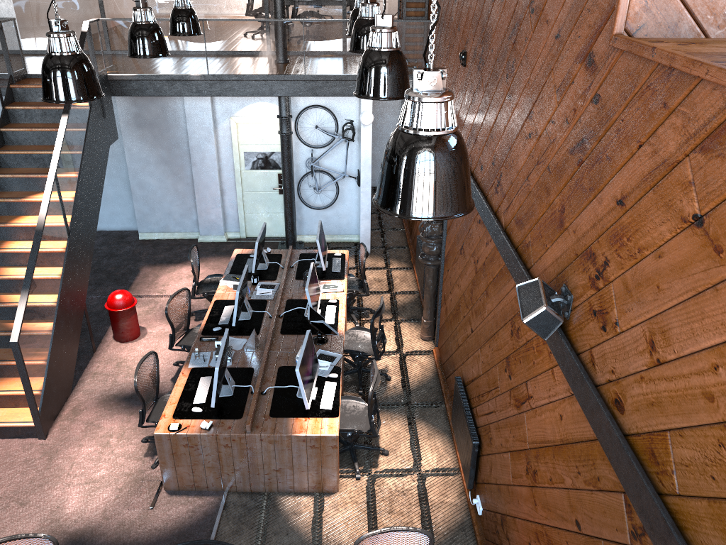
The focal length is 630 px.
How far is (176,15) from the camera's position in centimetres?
820

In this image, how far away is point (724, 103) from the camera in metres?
2.09

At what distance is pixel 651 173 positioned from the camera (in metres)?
2.58

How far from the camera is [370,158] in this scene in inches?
409

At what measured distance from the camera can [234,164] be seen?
11082 mm

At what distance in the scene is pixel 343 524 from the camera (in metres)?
5.93

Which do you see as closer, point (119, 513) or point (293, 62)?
point (119, 513)

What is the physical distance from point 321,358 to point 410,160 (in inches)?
187

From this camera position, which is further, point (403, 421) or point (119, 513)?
point (403, 421)

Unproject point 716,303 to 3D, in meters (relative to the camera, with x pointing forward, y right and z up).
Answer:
(2.14, 1.20, -0.11)

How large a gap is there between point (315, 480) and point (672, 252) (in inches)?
182

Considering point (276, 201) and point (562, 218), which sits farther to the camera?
point (276, 201)

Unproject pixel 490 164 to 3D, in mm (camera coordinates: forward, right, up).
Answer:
(5348, 1089, 920)

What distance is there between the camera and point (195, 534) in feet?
19.1

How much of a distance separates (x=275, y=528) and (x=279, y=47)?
628 cm

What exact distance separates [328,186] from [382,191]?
8.65m

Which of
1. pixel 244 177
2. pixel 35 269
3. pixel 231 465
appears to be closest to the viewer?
pixel 231 465

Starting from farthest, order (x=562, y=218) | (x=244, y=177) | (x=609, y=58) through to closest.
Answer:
(x=244, y=177) > (x=562, y=218) > (x=609, y=58)

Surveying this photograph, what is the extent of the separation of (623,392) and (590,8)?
6.29 feet

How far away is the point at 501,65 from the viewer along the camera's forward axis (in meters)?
4.97

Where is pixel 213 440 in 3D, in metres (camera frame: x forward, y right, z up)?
(5.96, -1.42, -1.59)

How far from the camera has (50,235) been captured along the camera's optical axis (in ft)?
23.4

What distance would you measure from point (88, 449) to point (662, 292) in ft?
20.4
